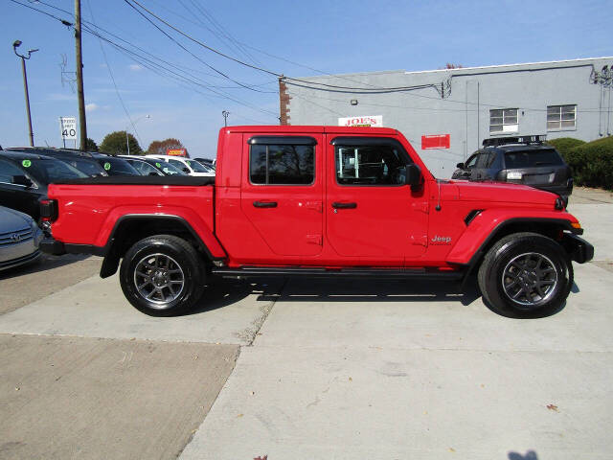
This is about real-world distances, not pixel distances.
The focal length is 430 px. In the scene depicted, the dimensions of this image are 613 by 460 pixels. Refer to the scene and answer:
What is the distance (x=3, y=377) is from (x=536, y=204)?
16.3 ft

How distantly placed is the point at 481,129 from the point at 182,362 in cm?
2324

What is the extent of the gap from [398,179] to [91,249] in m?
3.24

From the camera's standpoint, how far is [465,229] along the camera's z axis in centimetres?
438

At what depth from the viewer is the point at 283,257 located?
445 cm

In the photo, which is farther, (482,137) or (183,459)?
(482,137)

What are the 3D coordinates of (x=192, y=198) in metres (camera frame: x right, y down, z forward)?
(-1.14, -0.31, 4.37)

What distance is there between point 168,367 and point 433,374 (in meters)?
2.08

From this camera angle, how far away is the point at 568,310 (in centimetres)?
463

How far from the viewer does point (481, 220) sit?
14.2ft

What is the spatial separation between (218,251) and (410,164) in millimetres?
2102

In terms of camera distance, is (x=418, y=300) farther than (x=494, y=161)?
No

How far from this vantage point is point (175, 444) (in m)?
2.56

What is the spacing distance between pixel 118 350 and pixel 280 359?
1430 millimetres

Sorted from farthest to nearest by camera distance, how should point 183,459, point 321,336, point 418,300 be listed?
point 418,300, point 321,336, point 183,459

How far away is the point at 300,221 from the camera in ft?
14.3

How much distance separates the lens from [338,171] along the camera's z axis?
439 cm

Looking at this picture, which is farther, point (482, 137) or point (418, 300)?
point (482, 137)

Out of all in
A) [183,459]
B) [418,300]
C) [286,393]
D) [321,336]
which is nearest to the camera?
[183,459]

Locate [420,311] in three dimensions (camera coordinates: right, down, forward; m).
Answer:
(1.22, 0.87, 4.62)

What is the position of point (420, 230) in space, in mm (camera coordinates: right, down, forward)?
(1150, 5, 4359)

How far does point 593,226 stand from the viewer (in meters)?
9.23

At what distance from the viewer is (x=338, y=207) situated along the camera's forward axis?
4320mm
